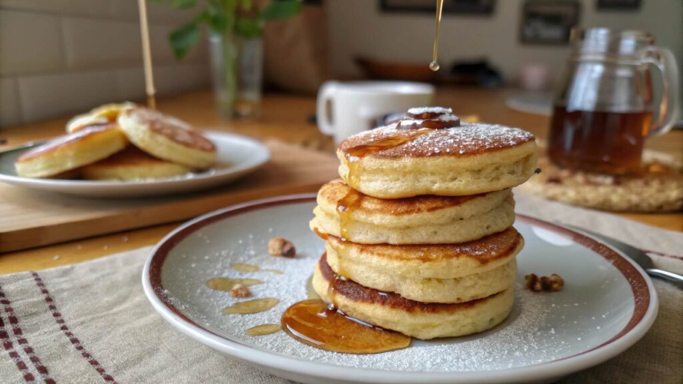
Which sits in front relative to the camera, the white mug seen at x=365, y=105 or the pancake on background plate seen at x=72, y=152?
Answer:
the pancake on background plate
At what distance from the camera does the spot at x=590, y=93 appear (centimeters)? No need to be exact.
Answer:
66 centimeters
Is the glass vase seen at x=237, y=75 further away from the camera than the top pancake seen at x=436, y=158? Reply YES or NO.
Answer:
YES
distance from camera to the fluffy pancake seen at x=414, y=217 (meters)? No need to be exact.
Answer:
0.40 meters
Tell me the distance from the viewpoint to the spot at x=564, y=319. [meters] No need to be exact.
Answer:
0.42 meters
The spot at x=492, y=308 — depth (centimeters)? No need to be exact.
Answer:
42 centimeters
